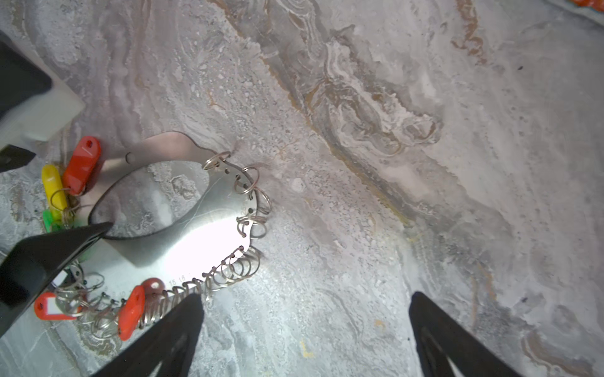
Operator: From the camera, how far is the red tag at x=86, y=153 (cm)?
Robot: ~17.4cm
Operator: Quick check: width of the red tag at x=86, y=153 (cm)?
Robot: ~2.0cm
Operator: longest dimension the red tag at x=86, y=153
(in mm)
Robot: ~45mm
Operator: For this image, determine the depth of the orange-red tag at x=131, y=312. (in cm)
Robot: ~17.4cm
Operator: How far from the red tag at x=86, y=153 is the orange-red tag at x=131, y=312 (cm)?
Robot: ~12.7cm
